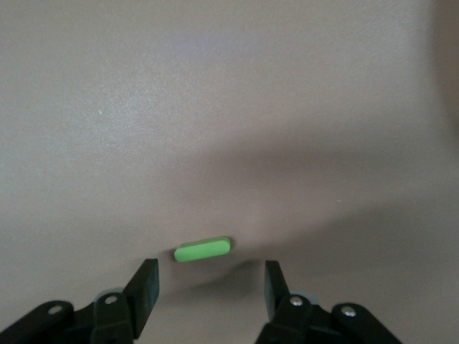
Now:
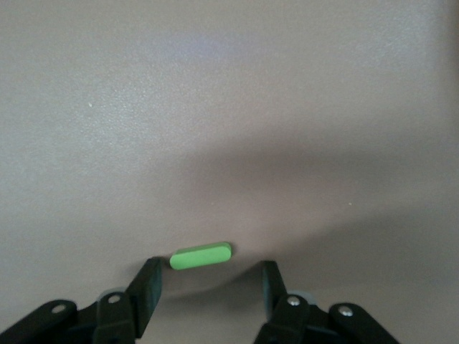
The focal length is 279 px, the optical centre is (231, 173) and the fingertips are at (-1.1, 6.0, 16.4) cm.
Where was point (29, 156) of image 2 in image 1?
[45, 160]
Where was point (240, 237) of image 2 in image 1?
[239, 232]
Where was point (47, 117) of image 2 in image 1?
[61, 123]
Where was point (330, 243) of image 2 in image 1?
[325, 236]
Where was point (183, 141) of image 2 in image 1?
[186, 145]
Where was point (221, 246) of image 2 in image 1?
[221, 241]
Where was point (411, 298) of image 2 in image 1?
[406, 285]
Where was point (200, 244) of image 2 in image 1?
[202, 238]
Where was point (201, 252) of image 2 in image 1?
[203, 246]
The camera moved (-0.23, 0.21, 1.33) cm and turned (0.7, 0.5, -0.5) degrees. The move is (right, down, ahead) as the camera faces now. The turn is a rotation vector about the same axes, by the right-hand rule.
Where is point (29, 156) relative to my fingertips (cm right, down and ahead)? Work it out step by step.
Same point in image 1: (45, 160)
Lens distortion: small
Without the rotation = (45, 160) rotated by (-0.7, -0.5, 0.5) degrees = (42, 162)
Parallax in x = 42 - 29 = 13 px
Pixels from centre = 42 - 231 = -189 px
Depth = (focal length * move right - pixels from centre * move ahead) / parallax = (279 * (-0.23) - (-189) * 1.33) / 13 = (-64.17 - (-251.37)) / 13 = 187.2 / 13 = 14.4 cm
Right of the camera ~ -10.6 cm
Down from the camera ~ -0.9 cm
Offset = (right, down, depth) - fingertips = (-10.6, -0.9, 14.4) - (-1.1, 6.0, 16.4) = (-9.5, -6.9, -2.0) cm
Between the fingers? no
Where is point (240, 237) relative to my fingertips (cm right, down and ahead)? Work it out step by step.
Same point in image 1: (239, 232)
Lens distortion: small
Without the rotation = (239, 232) rotated by (-0.7, -0.5, 0.5) degrees = (236, 236)
Parallax in x = 236 - 240 = -4 px, too small to triangulate
Depth by eye ~ 15.0 cm
Right of the camera = (x - centre x) * depth / focal length = (240 - 231) * 15.0 / 279 = 0.5 cm
Down from the camera = (y - centre y) * depth / focal length = (237 - 173) * 15.0 / 279 = 3.4 cm
Offset = (right, down, depth) - fingertips = (0.5, 3.4, 15.0) - (-1.1, 6.0, 16.4) = (1.6, -2.6, -1.4) cm
Between the fingers? no
